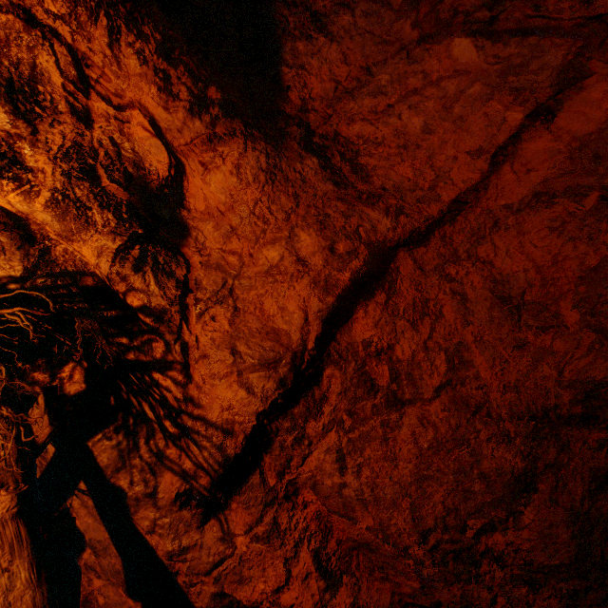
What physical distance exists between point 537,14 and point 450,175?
30.4 inches

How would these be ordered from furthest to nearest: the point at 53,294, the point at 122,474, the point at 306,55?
the point at 122,474 → the point at 306,55 → the point at 53,294

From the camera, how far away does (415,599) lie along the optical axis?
5.09ft

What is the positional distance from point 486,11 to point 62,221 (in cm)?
241

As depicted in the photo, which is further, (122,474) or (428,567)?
(122,474)

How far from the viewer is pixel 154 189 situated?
182cm

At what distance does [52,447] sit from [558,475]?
322 centimetres

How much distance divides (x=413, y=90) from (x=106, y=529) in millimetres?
3440

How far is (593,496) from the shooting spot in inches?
52.4

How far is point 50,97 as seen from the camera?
1.67 m

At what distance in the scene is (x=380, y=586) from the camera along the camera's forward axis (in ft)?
5.27

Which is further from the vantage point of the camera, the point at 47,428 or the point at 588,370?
the point at 47,428

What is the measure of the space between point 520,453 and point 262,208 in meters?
1.70

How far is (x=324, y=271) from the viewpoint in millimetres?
1577

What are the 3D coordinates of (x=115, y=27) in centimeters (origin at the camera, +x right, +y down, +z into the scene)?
(-87, -128, 141)

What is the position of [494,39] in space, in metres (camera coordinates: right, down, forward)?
(0.93, -1.29, 1.48)

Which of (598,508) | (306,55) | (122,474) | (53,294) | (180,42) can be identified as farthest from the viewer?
(122,474)

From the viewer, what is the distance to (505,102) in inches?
57.9

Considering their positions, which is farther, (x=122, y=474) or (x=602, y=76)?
(x=122, y=474)

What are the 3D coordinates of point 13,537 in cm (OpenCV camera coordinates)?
(-141, 113, 148)

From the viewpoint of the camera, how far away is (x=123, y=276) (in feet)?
5.44

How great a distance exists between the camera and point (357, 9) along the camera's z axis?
5.82 feet

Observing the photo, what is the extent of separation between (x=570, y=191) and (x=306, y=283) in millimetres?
1305
